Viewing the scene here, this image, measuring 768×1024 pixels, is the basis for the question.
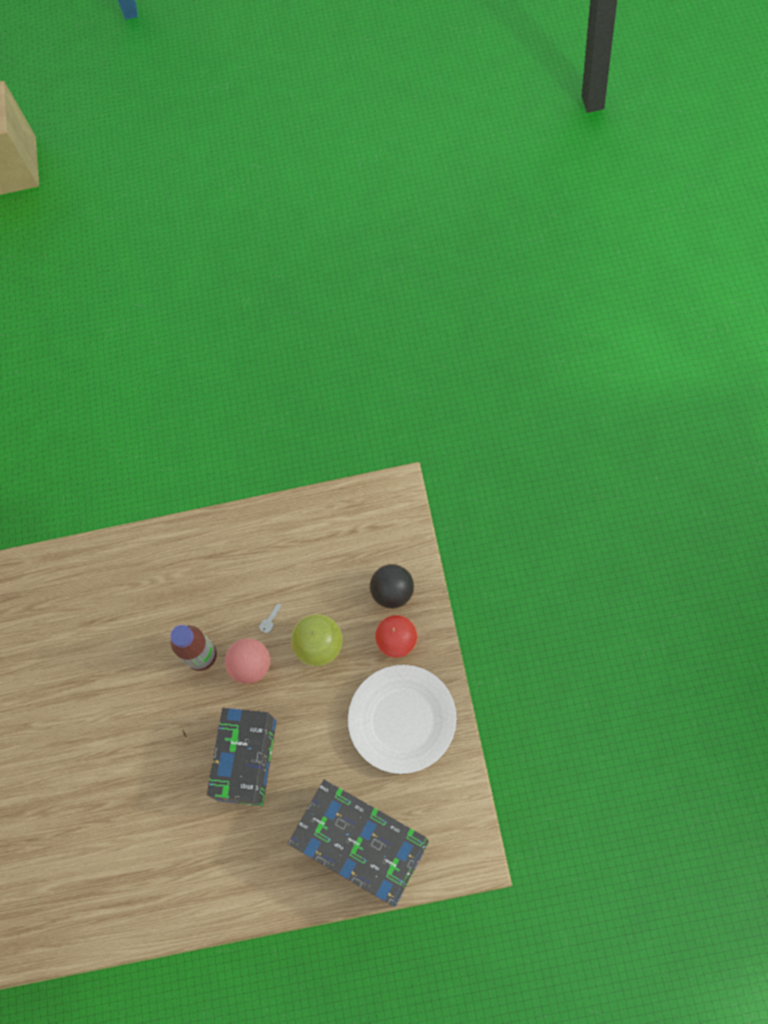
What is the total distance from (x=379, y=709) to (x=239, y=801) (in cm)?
23.8

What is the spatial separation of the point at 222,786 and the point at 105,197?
1.886 meters

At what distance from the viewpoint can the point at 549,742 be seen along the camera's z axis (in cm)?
220.2

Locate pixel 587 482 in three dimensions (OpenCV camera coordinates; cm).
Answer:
(45.4, -6.6, 241.0)

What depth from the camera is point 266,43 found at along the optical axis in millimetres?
3007

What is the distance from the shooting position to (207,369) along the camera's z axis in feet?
8.605

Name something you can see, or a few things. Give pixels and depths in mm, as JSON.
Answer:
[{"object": "box", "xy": [242, 757], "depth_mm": 1521}, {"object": "plate", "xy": [402, 719], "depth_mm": 1578}]

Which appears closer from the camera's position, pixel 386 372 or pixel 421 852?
pixel 421 852

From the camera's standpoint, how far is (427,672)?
1584 mm

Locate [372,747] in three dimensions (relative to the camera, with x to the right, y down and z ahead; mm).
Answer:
(-17, 340, 1559)

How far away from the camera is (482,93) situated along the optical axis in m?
2.862

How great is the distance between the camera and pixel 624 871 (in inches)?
82.43

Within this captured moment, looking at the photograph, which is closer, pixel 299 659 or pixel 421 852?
pixel 421 852

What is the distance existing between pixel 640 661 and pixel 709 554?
0.284 m

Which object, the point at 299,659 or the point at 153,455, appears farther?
the point at 153,455

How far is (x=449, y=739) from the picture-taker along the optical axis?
60.77 inches

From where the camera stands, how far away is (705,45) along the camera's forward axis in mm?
2847

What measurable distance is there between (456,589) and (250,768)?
36.25 inches
